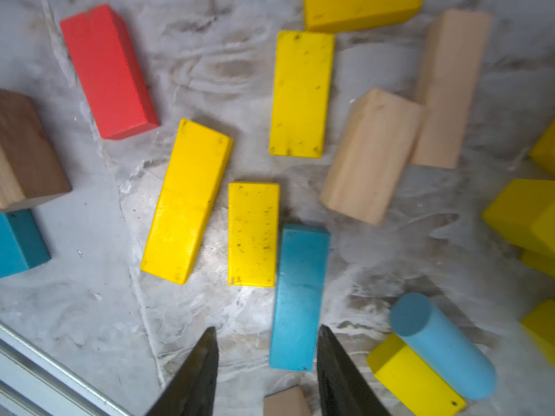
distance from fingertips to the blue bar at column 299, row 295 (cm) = 5
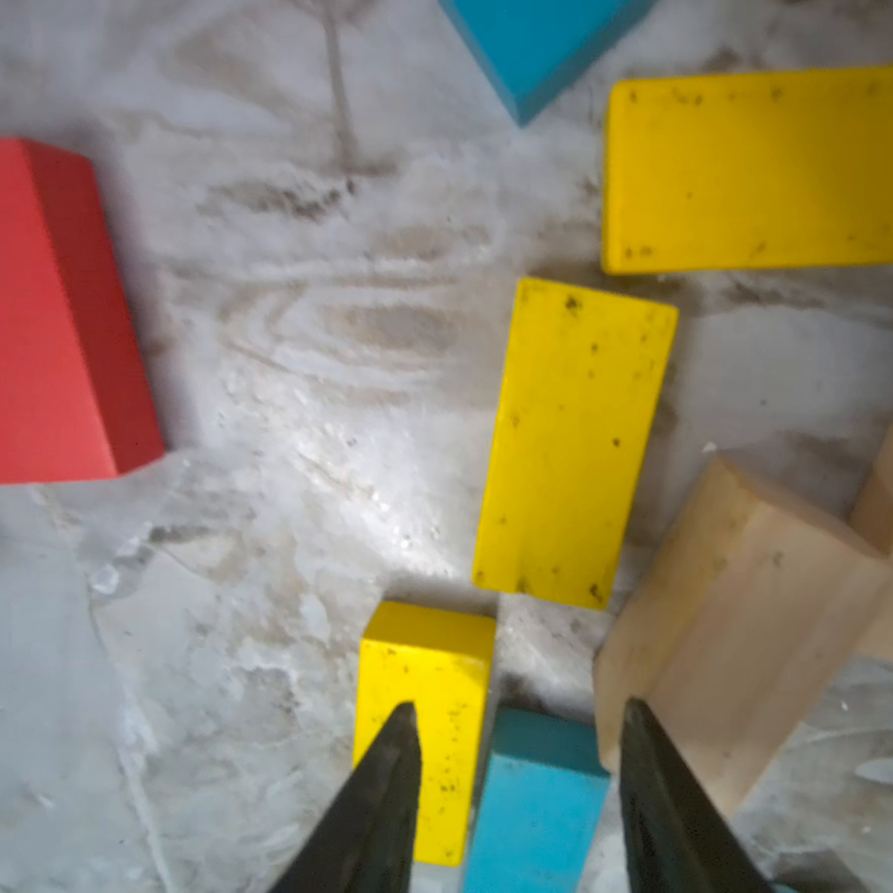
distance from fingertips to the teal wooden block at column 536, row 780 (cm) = 3
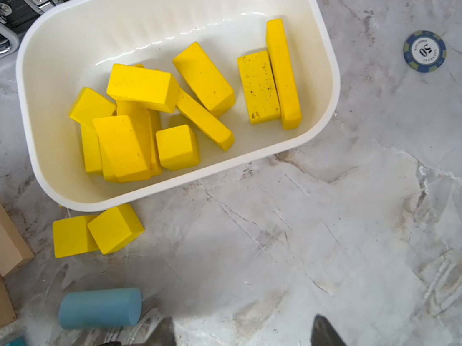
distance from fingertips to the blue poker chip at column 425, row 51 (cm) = 30
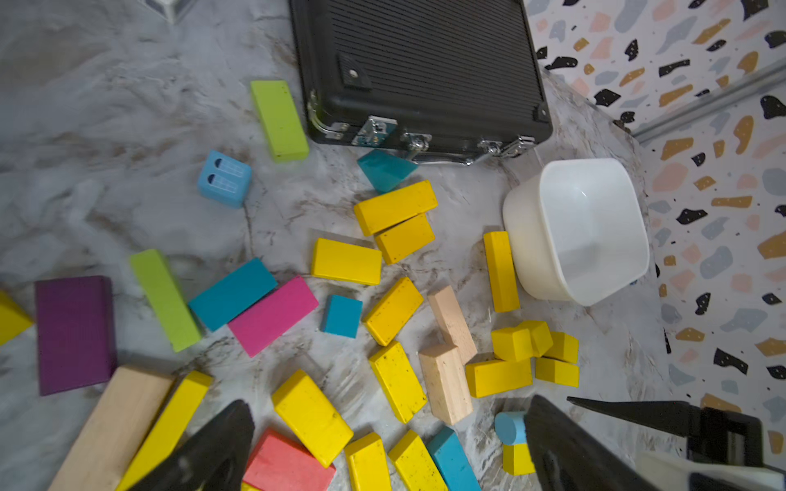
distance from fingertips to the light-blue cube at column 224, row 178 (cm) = 19
